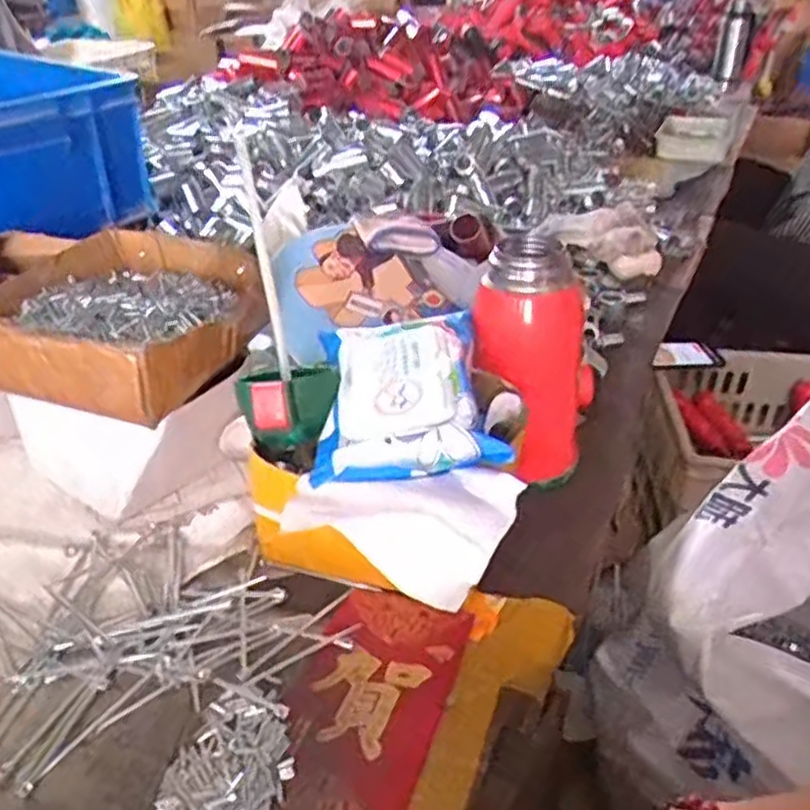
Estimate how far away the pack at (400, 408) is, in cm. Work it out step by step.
Endpoints: (314, 455), (515, 455)
Physical size ≈ 12.8 cm
Size in pixels = 515 − 314 = 201 px
Focal length ≈ 760 px
Distance from the camera = focal length × physical size / size in pixels = 760 × 12.8 / 201 = 48.4 cm
